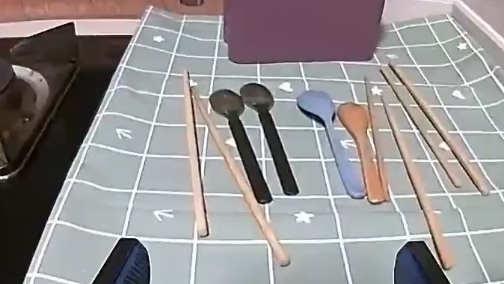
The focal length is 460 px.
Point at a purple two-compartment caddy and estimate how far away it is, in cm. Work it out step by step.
Location: (287, 8)
Opposite edges: (223, 10), (383, 10)
Span in the image = 383 - 223 = 160 px
Real span ≈ 18.7 cm
Depth = focal length * real span / span in the image = 460 * 18.7 / 160 = 53.8 cm
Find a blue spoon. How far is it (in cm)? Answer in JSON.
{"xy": [315, 103], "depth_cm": 46.4}
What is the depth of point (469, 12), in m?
0.604
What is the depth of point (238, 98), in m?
0.469
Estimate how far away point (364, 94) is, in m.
0.495
